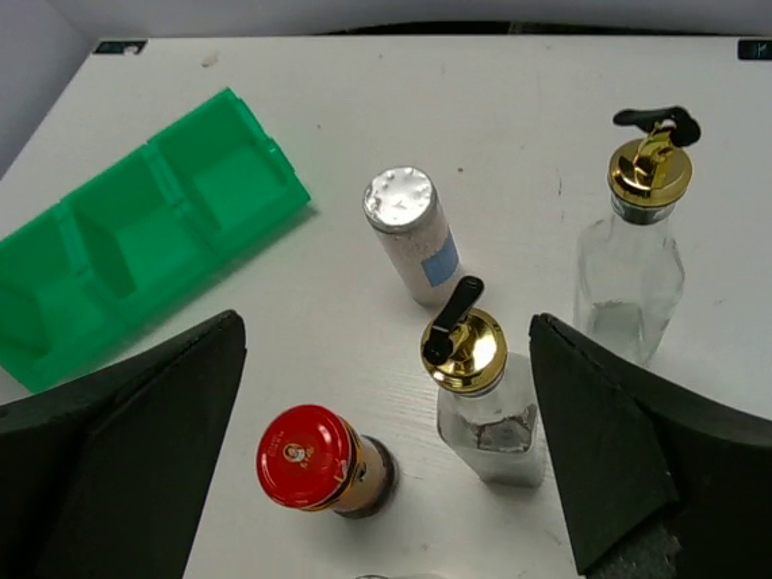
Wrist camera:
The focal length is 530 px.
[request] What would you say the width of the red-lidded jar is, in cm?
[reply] 6.1 cm.
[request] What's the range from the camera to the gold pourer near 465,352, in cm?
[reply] 20.9 cm.
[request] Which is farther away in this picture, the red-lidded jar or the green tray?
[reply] The green tray.
